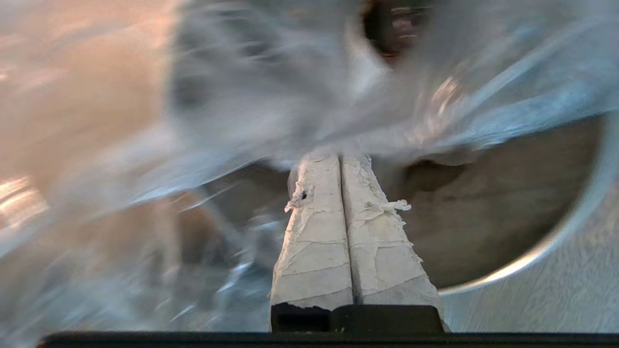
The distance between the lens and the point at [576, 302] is 19.6 inches.
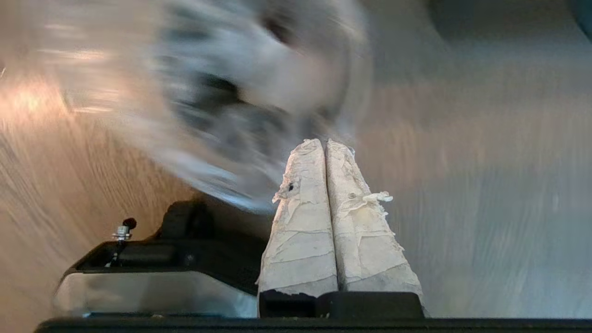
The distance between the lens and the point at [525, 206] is 25.2 inches.
